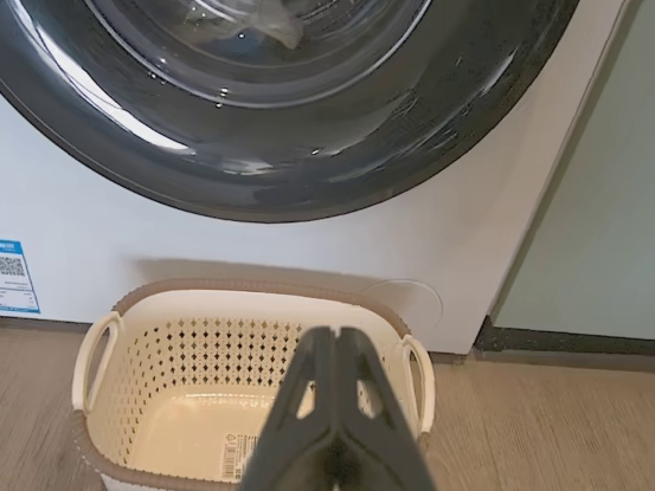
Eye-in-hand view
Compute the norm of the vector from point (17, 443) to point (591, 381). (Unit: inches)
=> The distance is about 27.3 inches.
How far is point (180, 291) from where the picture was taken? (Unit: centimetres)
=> Looks like 59.3 centimetres.
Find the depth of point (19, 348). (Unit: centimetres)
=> Depth: 69.0 centimetres.
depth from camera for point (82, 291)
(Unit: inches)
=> About 25.9 inches.
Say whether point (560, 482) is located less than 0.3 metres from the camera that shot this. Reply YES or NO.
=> NO.
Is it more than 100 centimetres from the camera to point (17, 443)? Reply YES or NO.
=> NO.
